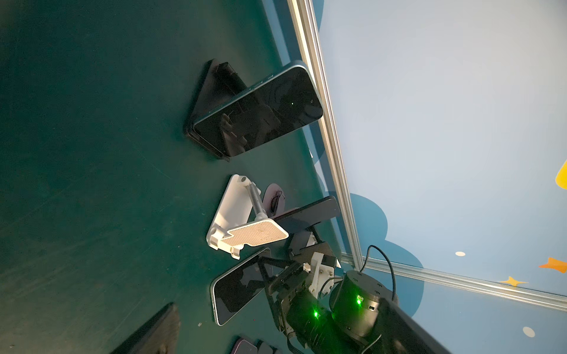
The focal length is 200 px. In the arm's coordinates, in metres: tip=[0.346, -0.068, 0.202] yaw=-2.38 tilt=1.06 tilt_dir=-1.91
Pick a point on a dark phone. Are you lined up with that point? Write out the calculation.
Dark phone: at (235, 288)
Where the gripper would land if lowered straight down: (113, 245)
Offset right in the picture ≈ 0.160 m
Offset up in the picture ≈ -0.109 m
Picture right, in the arm's axes = (cos(yaw), sin(yaw)) = (cos(-2.38), sin(-2.38)) = (-0.724, -0.690)
Picture up, in the arm's axes = (-sin(yaw), cos(yaw)) = (0.690, -0.724)
Move = offset right · picture right + offset up · picture up = 0.160 · (-0.724, -0.690) + (-0.109) · (0.690, -0.724) = (-0.191, -0.031) m
Target = tip + move = (0.346, -0.068) + (-0.191, -0.031) = (0.155, -0.099) m
Length of the move = √((-0.191)² + (-0.031)²) = 0.193 m
Lined up (within 0.02 m)? 0.193 ≥ 0.02, so no
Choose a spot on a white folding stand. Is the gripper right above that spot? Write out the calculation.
White folding stand: at (231, 234)
Where the gripper would land if lowered straight down: (113, 245)
Offset right in the picture ≈ 0.110 m
Offset up in the picture ≈ -0.008 m (as if seen from straight overhead; perspective puts the point's pixel above the landing spot)
Picture right, in the arm's axes = (cos(yaw), sin(yaw)) = (cos(-2.38), sin(-2.38)) = (-0.724, -0.690)
Picture up, in the arm's axes = (-sin(yaw), cos(yaw)) = (0.690, -0.724)
Move = offset right · picture right + offset up · picture up = 0.110 · (-0.724, -0.690) + (-0.008) · (0.690, -0.724) = (-0.085, -0.070) m
Target = tip + move = (0.346, -0.068) + (-0.085, -0.070) = (0.261, -0.138) m
Length of the move = √((-0.085)² + (-0.070)²) = 0.110 m
Lined up (within 0.02 m)? 0.110 ≥ 0.02, so no
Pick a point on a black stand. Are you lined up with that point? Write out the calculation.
Black stand: at (223, 85)
Where the gripper would land if lowered straight down: (113, 245)
Offset right in the picture ≈ 0.131 m
Offset up in the picture ≈ 0.186 m
Picture right, in the arm's axes = (cos(yaw), sin(yaw)) = (cos(-2.38), sin(-2.38)) = (-0.724, -0.690)
Picture up, in the arm's axes = (-sin(yaw), cos(yaw)) = (0.690, -0.724)
Move = offset right · picture right + offset up · picture up = 0.131 · (-0.724, -0.690) + 0.186 · (0.690, -0.724) = (0.033, -0.225) m
Target = tip + move = (0.346, -0.068) + (0.033, -0.225) = (0.379, -0.293) m
Length of the move = √(0.033² + (-0.225)²) = 0.227 m
Lined up (within 0.02 m)? 0.227 ≥ 0.02, so no
